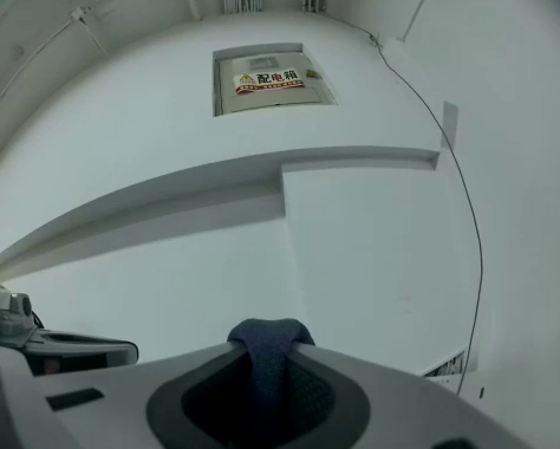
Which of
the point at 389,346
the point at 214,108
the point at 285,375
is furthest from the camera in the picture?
the point at 214,108

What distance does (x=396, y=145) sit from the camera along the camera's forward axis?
56.9 cm

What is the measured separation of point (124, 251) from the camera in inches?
22.38

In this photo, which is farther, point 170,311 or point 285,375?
point 170,311

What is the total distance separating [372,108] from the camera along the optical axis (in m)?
0.617

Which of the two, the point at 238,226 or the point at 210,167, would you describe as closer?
the point at 210,167

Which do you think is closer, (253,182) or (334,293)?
(334,293)

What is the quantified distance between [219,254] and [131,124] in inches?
25.72

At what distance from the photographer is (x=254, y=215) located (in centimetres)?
63.5

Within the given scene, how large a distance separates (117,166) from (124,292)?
0.490 meters

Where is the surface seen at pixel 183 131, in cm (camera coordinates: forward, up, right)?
(53.8, 32.7, -31.8)

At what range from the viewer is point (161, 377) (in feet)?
0.140

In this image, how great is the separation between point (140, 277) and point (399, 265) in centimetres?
93.4

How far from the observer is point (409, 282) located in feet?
1.672

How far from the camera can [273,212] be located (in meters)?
0.643

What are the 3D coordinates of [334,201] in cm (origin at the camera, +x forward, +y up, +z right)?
(55.1, 7.3, 17.0)

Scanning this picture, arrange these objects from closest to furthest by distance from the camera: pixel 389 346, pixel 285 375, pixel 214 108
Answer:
pixel 285 375
pixel 389 346
pixel 214 108

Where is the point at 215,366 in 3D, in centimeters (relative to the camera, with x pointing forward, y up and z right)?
(6.0, -6.2, -2.7)

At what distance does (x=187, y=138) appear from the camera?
20.79 inches

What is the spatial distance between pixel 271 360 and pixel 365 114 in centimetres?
78.4

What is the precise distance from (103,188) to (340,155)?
2.734 ft

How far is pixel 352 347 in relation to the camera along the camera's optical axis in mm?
447

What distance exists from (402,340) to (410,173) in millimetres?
604
